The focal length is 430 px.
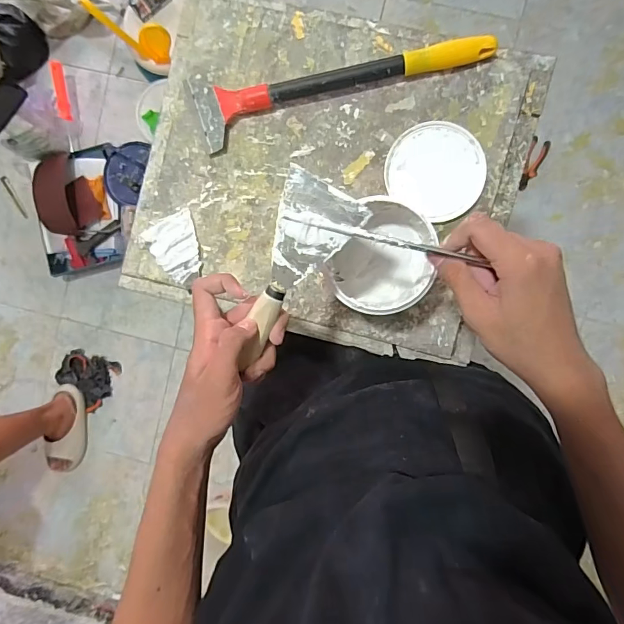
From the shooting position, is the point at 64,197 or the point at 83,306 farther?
the point at 83,306

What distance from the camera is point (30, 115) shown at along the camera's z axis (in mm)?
1335

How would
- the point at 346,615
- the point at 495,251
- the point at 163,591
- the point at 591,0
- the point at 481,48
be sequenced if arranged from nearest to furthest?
the point at 346,615 < the point at 495,251 < the point at 163,591 < the point at 481,48 < the point at 591,0

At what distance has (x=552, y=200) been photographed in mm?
1294

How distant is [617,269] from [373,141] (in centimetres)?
119.2

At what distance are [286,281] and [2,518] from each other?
5.898 ft

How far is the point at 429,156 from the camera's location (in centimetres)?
49.6

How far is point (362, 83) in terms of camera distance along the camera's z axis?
0.50 m

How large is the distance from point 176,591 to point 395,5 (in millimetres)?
1542

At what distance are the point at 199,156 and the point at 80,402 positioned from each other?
1226 mm

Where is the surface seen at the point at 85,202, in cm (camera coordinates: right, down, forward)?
(-72.6, -35.3, 138.1)

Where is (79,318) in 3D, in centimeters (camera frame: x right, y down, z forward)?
(-80.5, 1.9, 150.9)

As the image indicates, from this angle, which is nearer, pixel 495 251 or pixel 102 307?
pixel 495 251

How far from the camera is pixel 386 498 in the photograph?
28.4cm

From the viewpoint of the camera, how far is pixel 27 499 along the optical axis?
1.59m

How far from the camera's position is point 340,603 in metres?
0.24

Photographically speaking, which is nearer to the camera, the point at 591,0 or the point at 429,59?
the point at 429,59

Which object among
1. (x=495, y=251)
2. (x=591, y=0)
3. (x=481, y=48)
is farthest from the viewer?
(x=591, y=0)

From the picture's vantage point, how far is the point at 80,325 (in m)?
1.50

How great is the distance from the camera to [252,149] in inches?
20.49

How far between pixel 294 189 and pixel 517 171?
0.31 metres

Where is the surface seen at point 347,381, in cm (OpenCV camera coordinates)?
(3.7, 7.0, 44.5)

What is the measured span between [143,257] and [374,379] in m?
0.33
